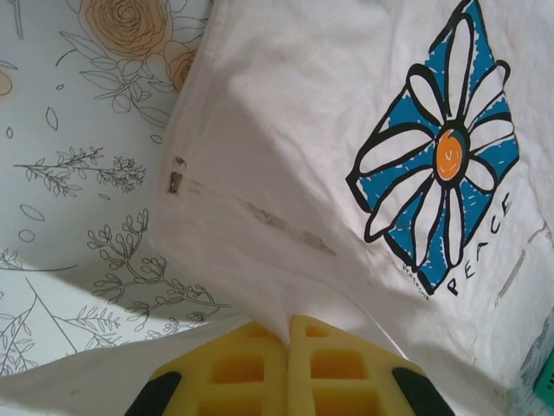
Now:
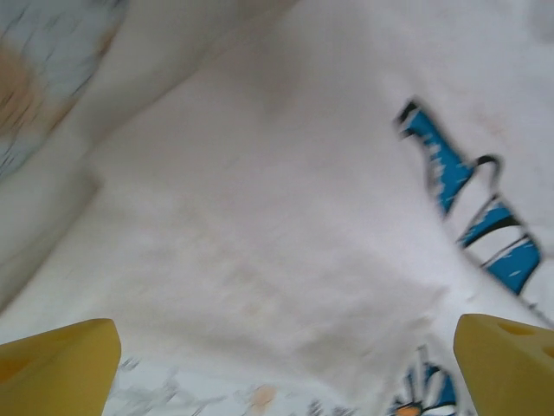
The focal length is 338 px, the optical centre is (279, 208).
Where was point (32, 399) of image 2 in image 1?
on the gripper
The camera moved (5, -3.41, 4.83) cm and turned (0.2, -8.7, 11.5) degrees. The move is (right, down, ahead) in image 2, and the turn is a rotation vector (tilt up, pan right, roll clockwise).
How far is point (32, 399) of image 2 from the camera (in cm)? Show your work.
In image 1: it moves with the camera, so can't triangulate
Estimated depth ≈ 6.4 cm
